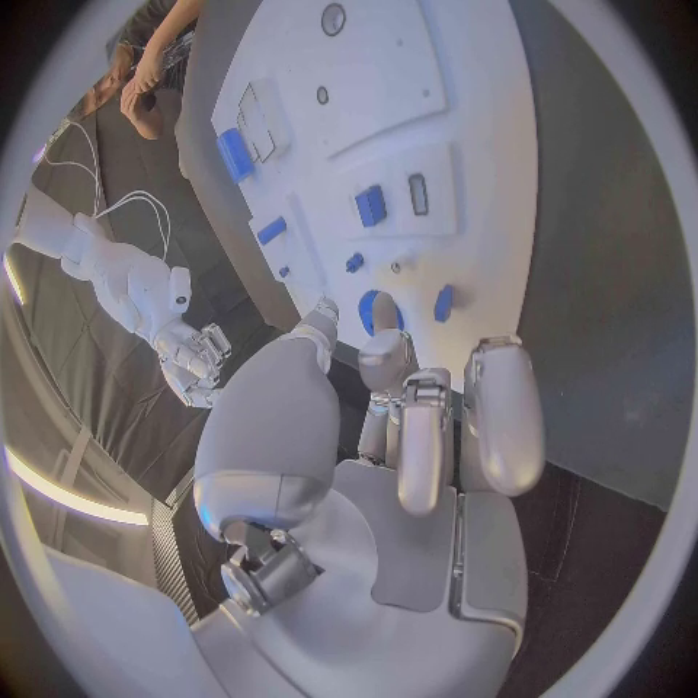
**point (420, 156) or point (277, 195) nearer to camera**
point (420, 156)

**Estimate the distance from the camera to point (243, 162). Answer in mm. Just the number.**
191

**Find the distance between point (309, 214) and point (277, 195). Answer in mm. Just the number.**
61

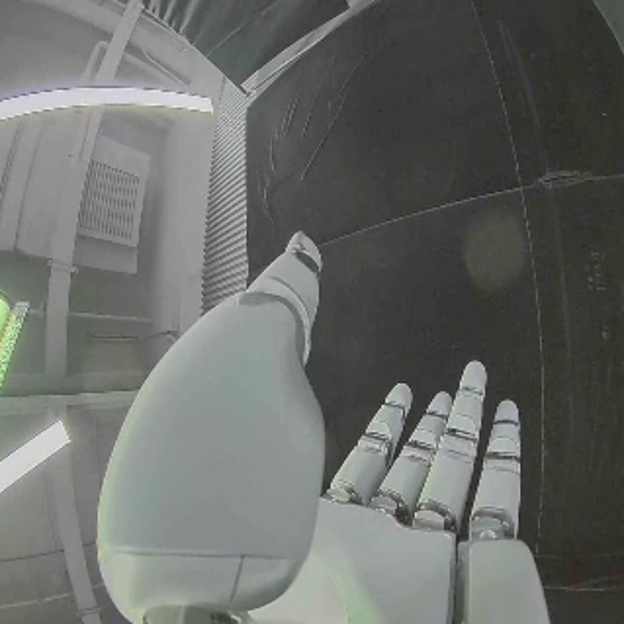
**point (227, 222) or point (132, 190) nearer to camera**
point (227, 222)

**Estimate the distance from the camera to point (223, 268). Answer in mm. Just the number.**
1372

**Find the distance between point (223, 268) and point (227, 222). Answer in mm. Just the number.**
202

